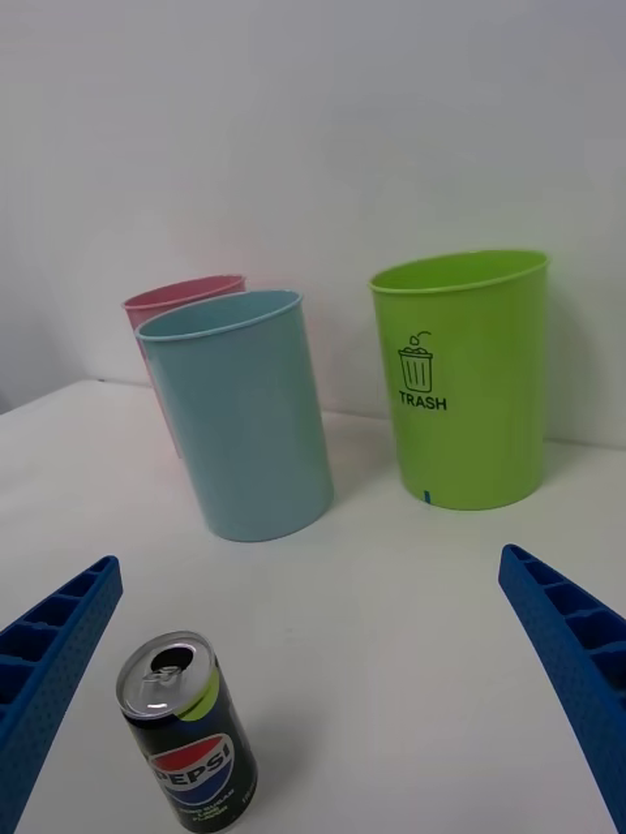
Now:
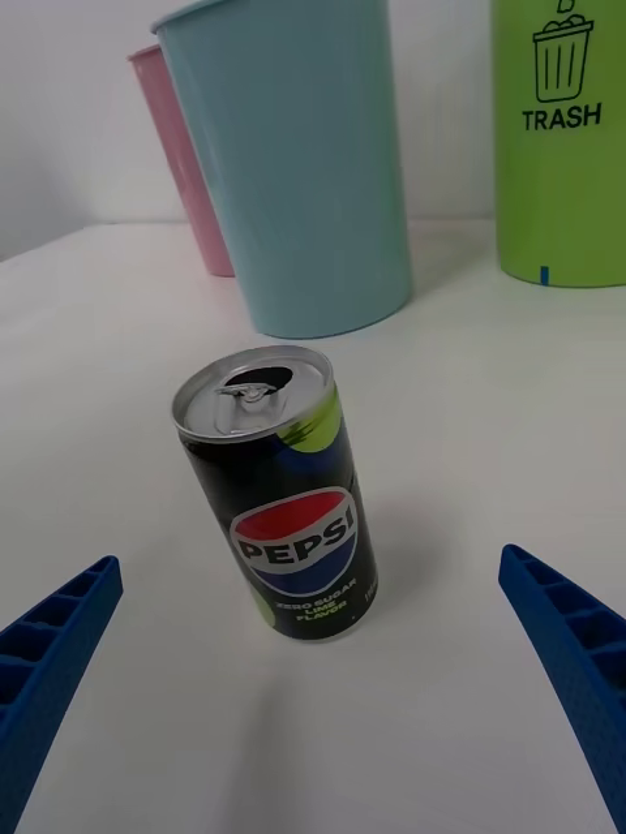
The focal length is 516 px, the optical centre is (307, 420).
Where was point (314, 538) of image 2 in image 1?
[201, 768]
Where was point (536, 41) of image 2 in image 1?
[400, 354]
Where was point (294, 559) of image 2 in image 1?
[187, 782]
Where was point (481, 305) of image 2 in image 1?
[378, 520]
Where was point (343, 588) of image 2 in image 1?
[224, 797]
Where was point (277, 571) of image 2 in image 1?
[177, 789]
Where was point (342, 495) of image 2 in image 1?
[220, 738]
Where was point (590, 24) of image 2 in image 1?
[430, 354]
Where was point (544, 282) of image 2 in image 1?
[428, 501]
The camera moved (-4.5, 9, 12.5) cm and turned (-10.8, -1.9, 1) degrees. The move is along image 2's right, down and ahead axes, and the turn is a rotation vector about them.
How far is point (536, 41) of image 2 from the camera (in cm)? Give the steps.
In image 1: (400, 354)
Lens distortion: too large to triangulate
Estimated depth ≈ 31.5 cm
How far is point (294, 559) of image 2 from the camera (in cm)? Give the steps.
In image 1: (187, 782)
Lens distortion: too large to triangulate
Estimated depth ≈ 17.0 cm
